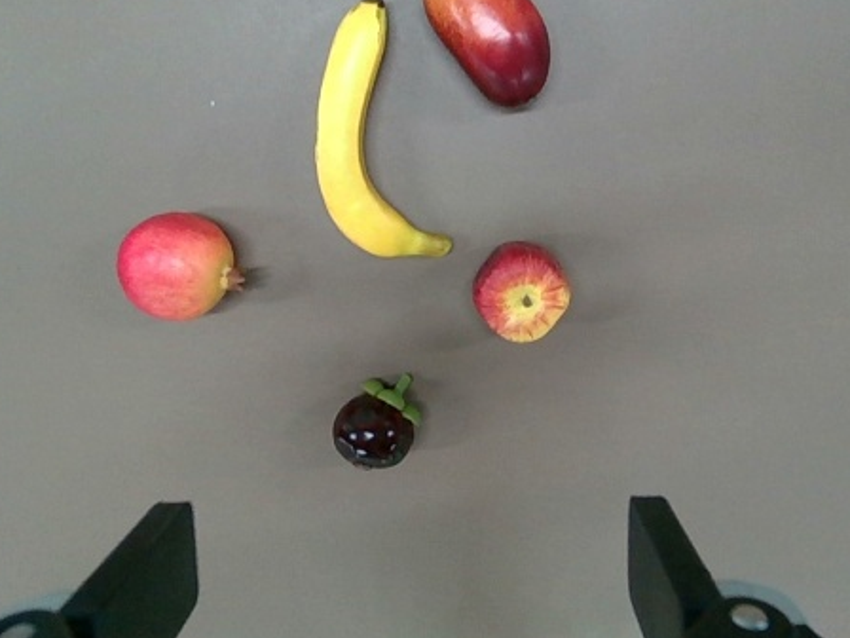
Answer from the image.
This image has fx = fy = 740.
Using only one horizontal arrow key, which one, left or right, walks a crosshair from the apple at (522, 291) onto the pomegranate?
left
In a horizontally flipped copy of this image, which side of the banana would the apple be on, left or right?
left
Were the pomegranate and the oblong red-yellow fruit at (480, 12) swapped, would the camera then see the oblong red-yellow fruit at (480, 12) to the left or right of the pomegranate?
left
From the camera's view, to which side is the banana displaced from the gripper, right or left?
left
